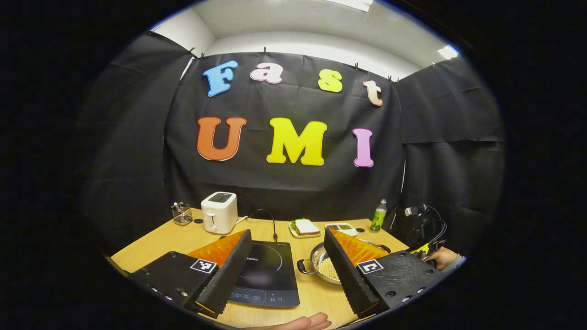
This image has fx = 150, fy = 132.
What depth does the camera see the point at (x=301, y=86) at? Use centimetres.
about 84.9 centimetres

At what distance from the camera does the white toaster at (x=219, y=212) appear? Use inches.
about 19.4 inches

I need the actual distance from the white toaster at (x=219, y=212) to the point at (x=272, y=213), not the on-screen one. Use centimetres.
about 38.2 centimetres

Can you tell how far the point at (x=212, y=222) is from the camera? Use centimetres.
about 48.4 centimetres

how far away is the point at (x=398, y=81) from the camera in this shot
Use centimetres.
about 87.4 centimetres

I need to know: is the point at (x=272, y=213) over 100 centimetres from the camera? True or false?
false

